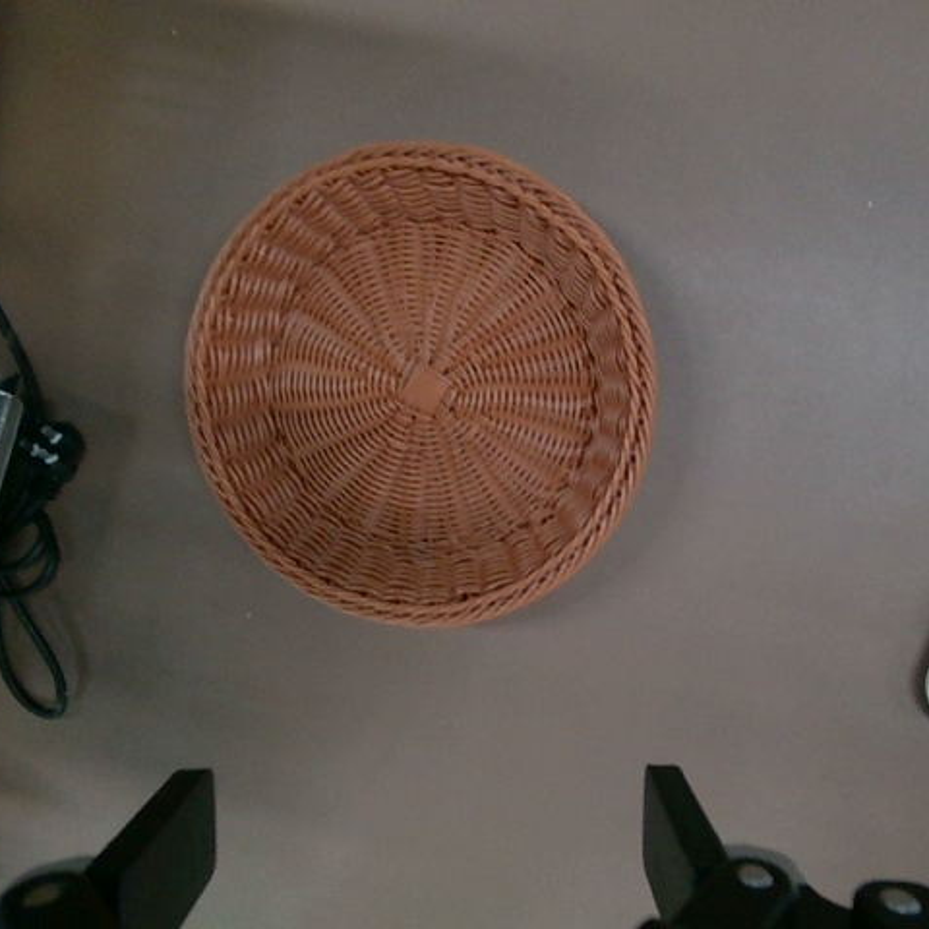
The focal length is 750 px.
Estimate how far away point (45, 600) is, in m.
0.56
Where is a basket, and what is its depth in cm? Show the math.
Pixel: (422, 376)
Endpoints: (420, 144), (420, 626)
Size in the image = 626 − 144 = 482 px
Actual size ≈ 28.9 cm
Distance = focal length × actual size / size in the image = 750 × 28.9 / 482 = 45.0 cm
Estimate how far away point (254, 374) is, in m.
0.49
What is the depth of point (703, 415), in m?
0.49
